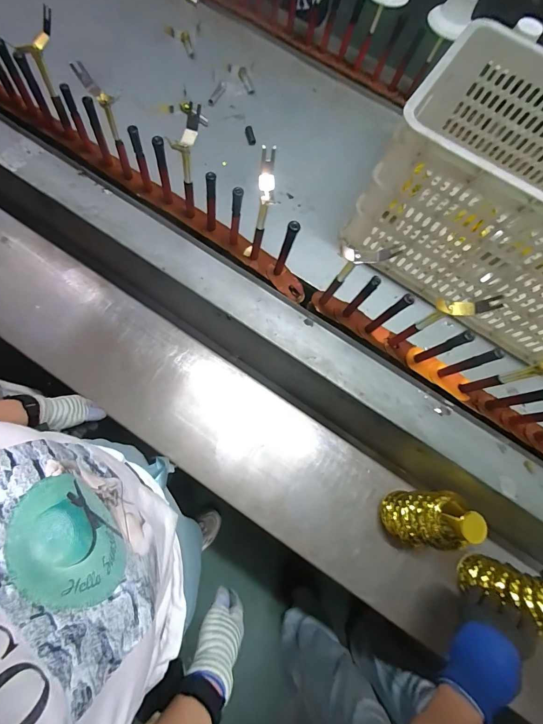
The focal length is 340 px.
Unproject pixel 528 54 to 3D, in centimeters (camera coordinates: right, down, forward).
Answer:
(45.8, -55.4, 61.3)

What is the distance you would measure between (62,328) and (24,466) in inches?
24.81

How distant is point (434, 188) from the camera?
0.548 meters

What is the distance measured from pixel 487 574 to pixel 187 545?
1.950 ft

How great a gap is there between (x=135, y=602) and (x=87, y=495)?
0.280 feet

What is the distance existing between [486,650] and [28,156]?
3.998 feet

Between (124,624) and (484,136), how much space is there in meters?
1.000

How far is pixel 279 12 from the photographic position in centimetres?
86.8

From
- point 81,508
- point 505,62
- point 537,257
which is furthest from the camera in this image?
point 505,62

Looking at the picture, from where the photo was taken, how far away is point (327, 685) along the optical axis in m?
0.912

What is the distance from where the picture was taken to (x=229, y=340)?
81.3cm

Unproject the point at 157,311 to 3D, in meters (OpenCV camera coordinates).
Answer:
(-0.285, -0.127, 0.817)

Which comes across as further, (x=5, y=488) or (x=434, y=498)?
(x=434, y=498)

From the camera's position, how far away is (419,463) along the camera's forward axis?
74.0cm

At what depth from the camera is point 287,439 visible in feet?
2.606

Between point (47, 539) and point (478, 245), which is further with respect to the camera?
point (478, 245)

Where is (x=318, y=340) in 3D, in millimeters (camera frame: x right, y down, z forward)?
(86, -44, 668)

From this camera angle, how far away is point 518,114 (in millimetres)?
686

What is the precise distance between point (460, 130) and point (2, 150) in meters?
0.995

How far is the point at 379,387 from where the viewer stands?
66.7 centimetres

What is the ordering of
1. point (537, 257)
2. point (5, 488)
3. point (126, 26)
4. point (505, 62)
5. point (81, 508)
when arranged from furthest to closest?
point (126, 26)
point (505, 62)
point (537, 257)
point (81, 508)
point (5, 488)

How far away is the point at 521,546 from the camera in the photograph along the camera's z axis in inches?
31.08

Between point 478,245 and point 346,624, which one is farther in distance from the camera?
point 346,624
